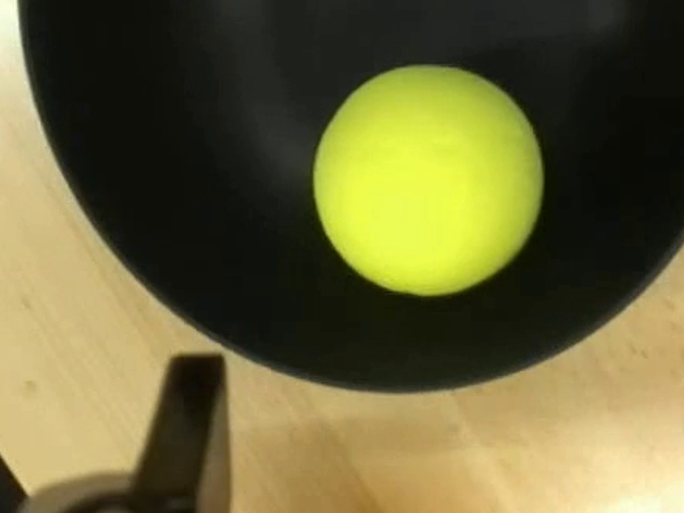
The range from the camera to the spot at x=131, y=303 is 38cm.
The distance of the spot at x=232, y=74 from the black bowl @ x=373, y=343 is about 9cm.
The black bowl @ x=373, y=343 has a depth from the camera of 31cm.
